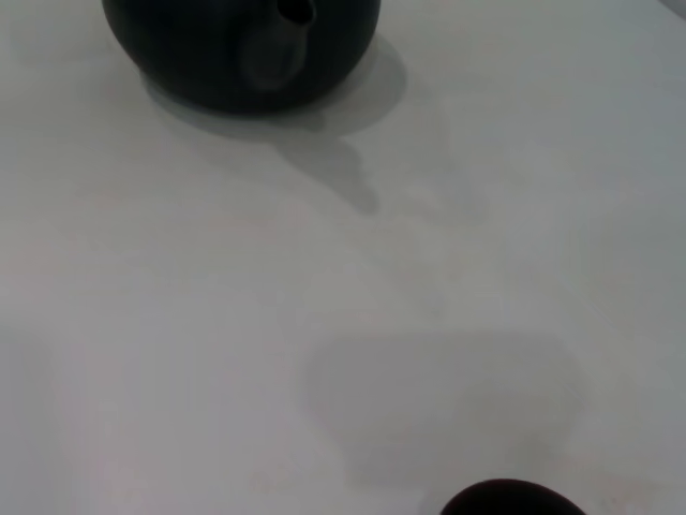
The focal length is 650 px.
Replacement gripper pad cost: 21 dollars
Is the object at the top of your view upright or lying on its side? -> It looks upright, resting on its base.
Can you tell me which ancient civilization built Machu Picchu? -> The Inca.
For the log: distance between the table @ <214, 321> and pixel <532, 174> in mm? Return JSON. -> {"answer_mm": 165}
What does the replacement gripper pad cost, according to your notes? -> The replacement gripper pad costs 21 dollars.
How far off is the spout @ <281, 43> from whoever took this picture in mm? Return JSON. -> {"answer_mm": 232}
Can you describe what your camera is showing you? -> I see the lower part of a dark, rounded pot with a spout on a pale surface, with soft shadows and a dark curved shape at the bottom edge.
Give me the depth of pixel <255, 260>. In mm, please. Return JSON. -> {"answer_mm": 260}
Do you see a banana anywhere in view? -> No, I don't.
